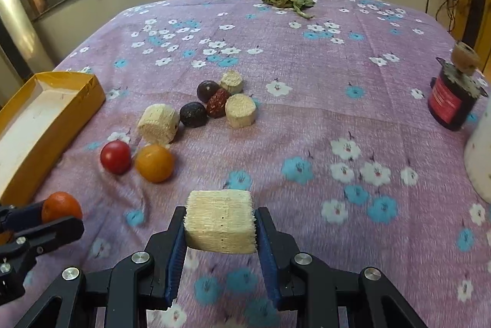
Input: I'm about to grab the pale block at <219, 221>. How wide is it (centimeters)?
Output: 3.2 centimeters
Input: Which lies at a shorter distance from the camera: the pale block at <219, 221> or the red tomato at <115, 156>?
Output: the pale block
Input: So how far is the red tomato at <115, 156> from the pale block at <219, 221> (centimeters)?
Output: 13.6 centimeters
